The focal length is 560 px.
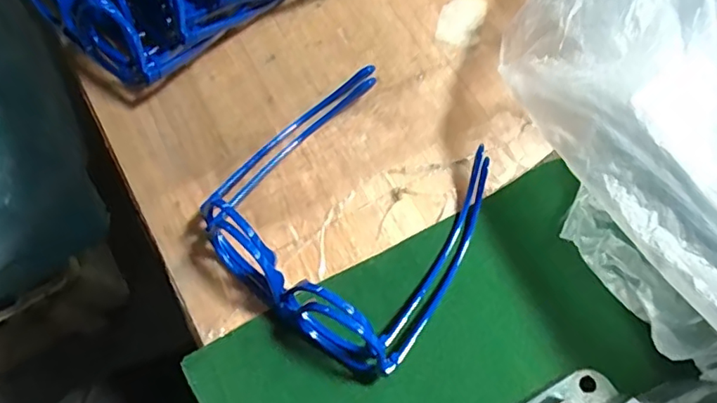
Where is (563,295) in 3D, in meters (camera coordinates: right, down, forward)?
(0.114, 0.052, 0.313)

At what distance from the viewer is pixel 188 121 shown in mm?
347

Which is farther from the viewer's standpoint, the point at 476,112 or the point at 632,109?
the point at 476,112

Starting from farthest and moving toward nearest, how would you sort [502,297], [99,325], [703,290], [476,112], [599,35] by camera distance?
[99,325], [476,112], [502,297], [599,35], [703,290]

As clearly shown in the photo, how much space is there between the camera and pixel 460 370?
0.990 ft

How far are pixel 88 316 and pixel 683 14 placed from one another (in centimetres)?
98.2

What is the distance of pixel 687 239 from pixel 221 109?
0.859 ft

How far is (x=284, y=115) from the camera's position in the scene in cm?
34.6

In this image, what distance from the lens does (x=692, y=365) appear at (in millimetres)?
284

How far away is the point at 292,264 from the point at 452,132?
0.412 feet

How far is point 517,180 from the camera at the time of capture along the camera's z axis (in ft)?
1.093

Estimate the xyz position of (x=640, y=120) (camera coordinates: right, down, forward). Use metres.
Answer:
(0.122, -0.035, 0.242)

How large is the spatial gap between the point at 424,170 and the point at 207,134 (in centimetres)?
13.5

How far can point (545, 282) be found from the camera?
1.035 ft

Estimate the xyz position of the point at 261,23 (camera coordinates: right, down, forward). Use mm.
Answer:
(-63, -116, 366)

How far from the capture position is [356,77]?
33.8 cm

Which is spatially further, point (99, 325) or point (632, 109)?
point (99, 325)

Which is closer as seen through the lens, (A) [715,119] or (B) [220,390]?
(A) [715,119]

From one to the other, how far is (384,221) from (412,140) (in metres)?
0.055

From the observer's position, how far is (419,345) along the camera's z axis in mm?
308

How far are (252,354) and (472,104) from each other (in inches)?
7.78

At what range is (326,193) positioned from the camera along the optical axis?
332mm

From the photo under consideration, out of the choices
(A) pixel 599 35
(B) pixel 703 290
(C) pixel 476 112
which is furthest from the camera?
(C) pixel 476 112
